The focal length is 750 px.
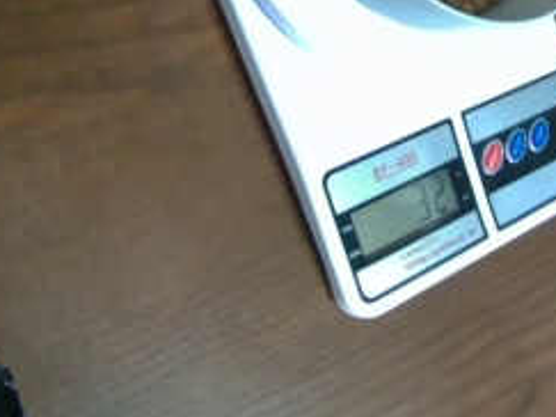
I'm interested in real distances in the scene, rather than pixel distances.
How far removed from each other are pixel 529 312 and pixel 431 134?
0.10 meters

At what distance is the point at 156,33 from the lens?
0.29 metres

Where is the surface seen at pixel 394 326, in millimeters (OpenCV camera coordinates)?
(50, 49, 318)

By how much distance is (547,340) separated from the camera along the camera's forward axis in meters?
0.35

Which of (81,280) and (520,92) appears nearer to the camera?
(81,280)

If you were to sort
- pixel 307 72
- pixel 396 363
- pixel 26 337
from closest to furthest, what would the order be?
pixel 26 337, pixel 307 72, pixel 396 363

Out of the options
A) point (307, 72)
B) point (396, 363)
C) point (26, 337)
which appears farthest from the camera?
point (396, 363)

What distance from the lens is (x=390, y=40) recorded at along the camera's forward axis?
0.945ft

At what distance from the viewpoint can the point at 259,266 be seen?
0.30 metres

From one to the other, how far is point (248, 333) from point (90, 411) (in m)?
0.06

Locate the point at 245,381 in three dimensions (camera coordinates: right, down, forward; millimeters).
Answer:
(-11, 65, 293)

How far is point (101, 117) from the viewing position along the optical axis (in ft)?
0.92

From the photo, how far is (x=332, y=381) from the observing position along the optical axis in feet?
1.00

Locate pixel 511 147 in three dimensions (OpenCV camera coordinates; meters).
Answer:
(0.105, -0.027, 0.327)

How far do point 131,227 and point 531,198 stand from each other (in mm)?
177

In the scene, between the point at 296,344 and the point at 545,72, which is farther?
the point at 545,72

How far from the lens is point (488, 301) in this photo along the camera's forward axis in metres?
0.34

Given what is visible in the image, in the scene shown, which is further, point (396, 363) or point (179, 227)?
point (396, 363)

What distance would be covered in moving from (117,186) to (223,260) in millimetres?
49

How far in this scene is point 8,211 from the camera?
0.878 ft

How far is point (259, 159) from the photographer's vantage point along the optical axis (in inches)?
11.91

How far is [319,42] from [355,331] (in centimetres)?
11.9

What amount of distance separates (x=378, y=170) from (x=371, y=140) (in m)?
0.01
